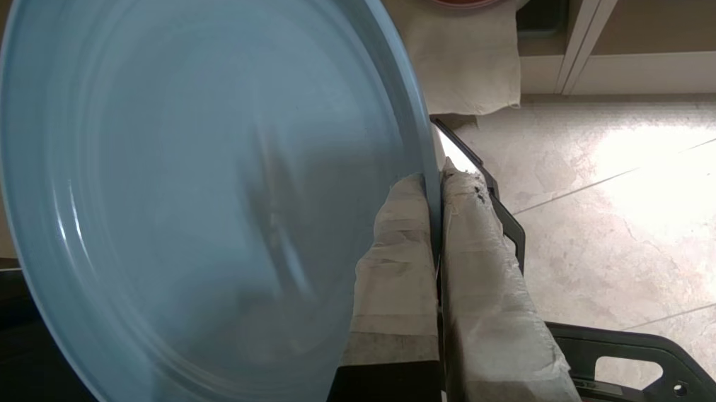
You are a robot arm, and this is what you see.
When the point at (286, 340) and the point at (431, 203) are compared by distance to the camera, the closer is the point at (431, 203).
The point at (394, 97) appears at a camera distance of 135 millimetres.
The camera's distance to the point at (279, 370) comes out to 178 millimetres.
Measured in 3D, the distance from the point at (223, 299) to the point at (233, 211) is 37 millimetres.
The point at (103, 54) is at a depth of 173 millimetres.
